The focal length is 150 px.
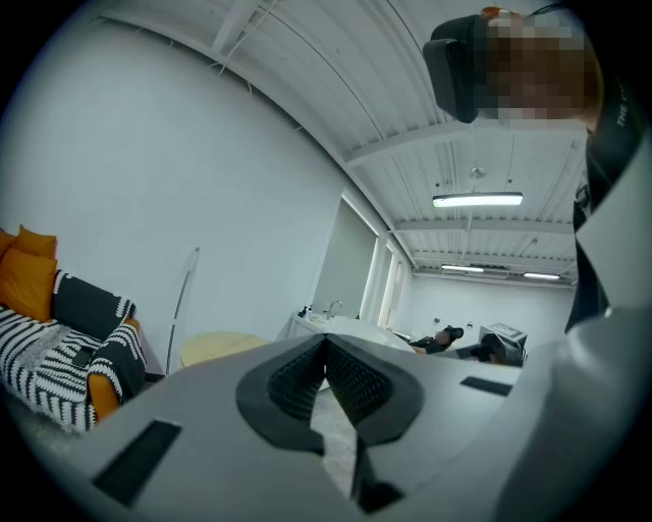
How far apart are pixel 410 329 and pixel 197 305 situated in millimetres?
5182

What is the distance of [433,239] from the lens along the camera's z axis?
3.11 metres

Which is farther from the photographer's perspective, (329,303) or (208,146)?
(329,303)

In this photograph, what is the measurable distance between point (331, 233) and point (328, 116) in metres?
1.40

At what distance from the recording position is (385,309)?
3.47 meters

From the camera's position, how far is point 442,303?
12.812ft

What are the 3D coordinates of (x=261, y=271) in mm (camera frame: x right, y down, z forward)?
(-531, 95, 1230)

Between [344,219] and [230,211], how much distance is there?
62.59 inches

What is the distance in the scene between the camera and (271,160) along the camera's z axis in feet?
3.98

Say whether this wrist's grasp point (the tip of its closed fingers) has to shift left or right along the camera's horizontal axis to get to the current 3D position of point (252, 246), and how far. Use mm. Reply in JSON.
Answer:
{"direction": "left", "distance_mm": 590}

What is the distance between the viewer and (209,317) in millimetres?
928

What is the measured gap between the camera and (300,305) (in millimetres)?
1536

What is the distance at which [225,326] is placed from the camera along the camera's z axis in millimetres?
1012

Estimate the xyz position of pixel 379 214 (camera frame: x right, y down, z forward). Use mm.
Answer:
(1049, -881, 2808)

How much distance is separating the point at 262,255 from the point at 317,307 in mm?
992

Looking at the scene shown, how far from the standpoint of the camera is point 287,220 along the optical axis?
1.39m

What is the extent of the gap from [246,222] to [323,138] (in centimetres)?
123.0

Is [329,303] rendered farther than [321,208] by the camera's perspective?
Yes

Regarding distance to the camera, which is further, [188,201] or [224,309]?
[224,309]

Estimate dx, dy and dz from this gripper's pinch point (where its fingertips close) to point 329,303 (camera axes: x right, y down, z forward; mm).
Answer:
(54, 532, 1935)

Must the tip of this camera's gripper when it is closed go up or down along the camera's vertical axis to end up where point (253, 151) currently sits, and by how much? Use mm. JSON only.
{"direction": "up", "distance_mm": 980}

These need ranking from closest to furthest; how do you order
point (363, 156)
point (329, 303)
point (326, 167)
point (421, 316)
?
point (363, 156) → point (326, 167) → point (329, 303) → point (421, 316)

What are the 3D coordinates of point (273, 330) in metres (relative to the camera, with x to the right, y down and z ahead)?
(-0.479, 0.658, 1.323)

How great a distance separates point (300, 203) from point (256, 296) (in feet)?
3.18

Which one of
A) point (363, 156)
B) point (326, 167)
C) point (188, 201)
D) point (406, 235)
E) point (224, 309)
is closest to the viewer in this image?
point (188, 201)

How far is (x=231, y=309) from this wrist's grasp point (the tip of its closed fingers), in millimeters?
1233

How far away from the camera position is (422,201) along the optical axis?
2179mm
